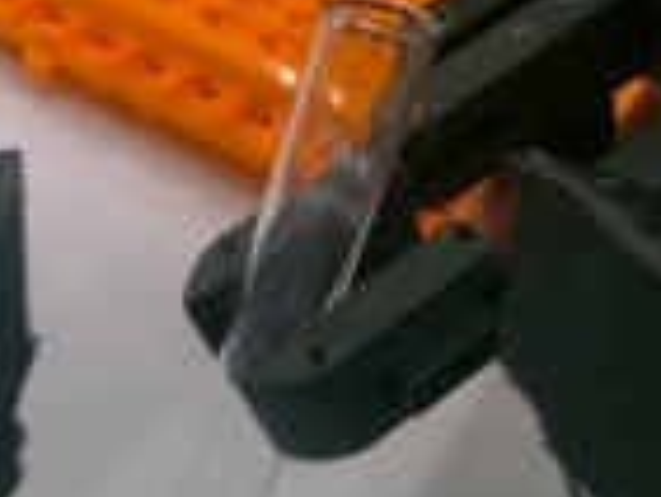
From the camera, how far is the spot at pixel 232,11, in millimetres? About 344 millimetres.
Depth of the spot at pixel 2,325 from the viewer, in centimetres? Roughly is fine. About 9 centimetres.
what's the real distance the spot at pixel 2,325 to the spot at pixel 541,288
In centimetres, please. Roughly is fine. About 5 centimetres.
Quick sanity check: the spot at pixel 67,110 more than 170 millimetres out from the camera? Yep.
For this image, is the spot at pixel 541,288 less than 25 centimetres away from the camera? Yep.
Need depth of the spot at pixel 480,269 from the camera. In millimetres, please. About 145 millimetres.
